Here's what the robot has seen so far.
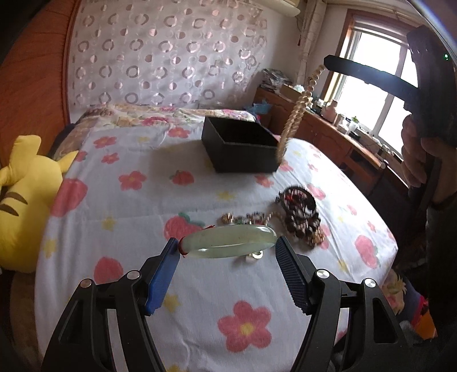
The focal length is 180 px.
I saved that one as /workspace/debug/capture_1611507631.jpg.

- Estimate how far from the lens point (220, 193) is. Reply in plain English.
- Close to 260 mm.
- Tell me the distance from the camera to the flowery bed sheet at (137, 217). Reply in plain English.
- Close to 192 mm.
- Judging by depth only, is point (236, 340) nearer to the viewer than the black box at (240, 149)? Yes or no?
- Yes
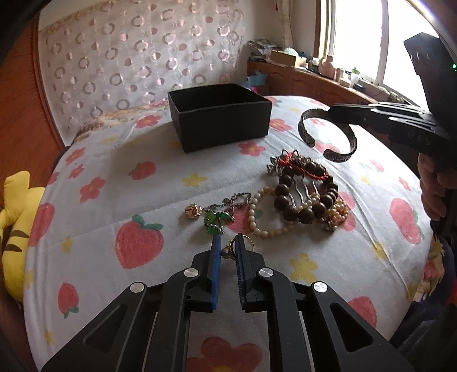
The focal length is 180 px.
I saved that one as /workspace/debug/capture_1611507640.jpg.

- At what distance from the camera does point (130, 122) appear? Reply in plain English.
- 310 mm, roughly.
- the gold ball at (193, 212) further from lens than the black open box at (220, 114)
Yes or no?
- No
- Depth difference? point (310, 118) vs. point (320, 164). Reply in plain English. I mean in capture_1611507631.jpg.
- 1002 mm, approximately.
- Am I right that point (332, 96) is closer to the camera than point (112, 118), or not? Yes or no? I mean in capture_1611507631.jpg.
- No
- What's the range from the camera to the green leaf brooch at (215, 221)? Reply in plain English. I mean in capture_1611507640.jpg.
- Around 149 mm.
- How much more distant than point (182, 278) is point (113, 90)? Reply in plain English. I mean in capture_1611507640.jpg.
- By about 1284 mm.
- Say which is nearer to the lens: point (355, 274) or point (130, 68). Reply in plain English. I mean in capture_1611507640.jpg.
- The closer one is point (355, 274).
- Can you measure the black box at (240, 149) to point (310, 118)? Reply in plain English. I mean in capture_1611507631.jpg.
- It comes to 1568 mm.
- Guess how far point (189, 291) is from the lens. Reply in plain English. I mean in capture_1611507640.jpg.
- It's 63 mm away.
